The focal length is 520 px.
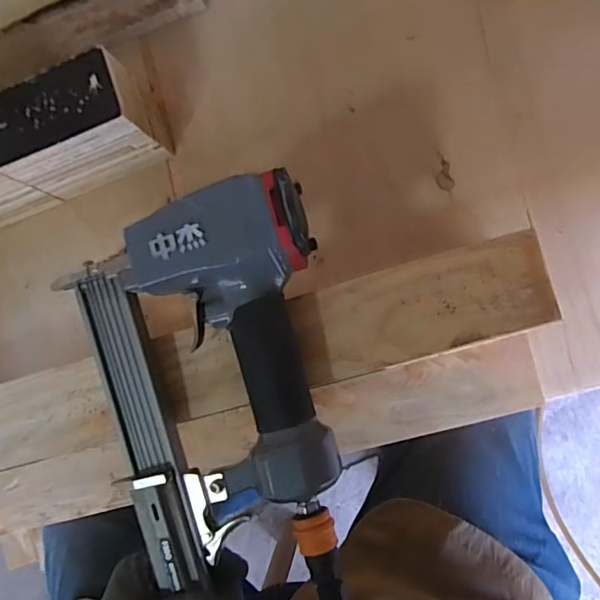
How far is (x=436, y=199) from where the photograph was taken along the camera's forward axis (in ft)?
1.488

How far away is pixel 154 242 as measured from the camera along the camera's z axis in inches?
12.36

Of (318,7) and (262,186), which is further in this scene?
(318,7)

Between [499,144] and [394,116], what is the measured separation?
9.2 cm

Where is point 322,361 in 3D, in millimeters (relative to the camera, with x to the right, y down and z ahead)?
(15, 41, 342)

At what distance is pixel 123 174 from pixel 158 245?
21.8 centimetres

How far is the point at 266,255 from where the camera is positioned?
0.306 metres

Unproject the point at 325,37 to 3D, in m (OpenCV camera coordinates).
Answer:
(0.024, -0.228, 0.483)

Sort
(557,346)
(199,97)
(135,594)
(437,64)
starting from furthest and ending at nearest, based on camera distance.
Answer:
(199,97)
(437,64)
(557,346)
(135,594)

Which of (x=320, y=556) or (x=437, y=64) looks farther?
(x=437, y=64)

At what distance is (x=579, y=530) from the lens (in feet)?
3.023

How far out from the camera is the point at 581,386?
41.0 centimetres

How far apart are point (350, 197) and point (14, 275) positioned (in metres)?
0.325

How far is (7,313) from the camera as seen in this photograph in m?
0.523

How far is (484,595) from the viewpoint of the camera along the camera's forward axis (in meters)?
0.432

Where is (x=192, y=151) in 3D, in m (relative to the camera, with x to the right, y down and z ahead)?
(-0.098, -0.135, 0.505)

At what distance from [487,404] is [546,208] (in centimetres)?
17.0

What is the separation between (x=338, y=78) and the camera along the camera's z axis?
0.478m

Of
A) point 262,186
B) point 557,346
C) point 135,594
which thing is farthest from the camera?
point 557,346

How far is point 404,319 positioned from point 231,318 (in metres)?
0.109

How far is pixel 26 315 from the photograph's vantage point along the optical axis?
1.749 feet

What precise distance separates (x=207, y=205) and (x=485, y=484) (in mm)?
376

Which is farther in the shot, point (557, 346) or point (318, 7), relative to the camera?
point (318, 7)
